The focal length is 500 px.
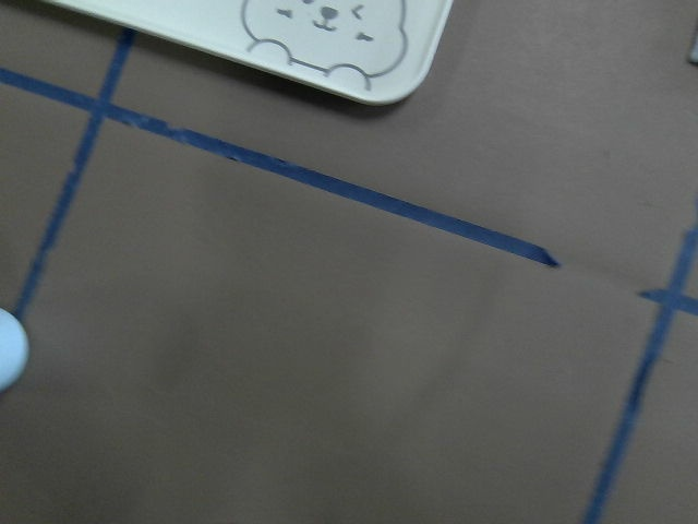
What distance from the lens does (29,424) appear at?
0.330 m

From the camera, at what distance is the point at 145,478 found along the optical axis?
326mm

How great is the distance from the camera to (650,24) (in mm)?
329

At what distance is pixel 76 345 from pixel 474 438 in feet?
0.871

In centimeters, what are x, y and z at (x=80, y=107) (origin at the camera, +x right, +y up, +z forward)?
(-18.3, 10.3, 34.1)

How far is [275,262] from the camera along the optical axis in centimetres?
33.0

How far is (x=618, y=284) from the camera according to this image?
32.1 cm

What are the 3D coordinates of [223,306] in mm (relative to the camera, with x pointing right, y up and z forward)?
(-83, -30, 330)

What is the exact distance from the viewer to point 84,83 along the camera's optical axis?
1.120 ft

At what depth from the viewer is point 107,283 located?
333mm

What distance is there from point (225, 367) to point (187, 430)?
4.7 cm

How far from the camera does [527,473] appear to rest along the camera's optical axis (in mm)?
317

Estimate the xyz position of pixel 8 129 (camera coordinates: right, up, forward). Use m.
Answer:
(-0.233, 0.089, 0.341)

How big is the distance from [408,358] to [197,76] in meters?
0.233

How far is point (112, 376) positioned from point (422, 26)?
0.307 metres

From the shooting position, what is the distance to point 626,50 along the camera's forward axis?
0.329 meters

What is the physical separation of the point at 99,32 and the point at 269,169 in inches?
5.97

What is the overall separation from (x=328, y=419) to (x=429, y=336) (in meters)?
0.083
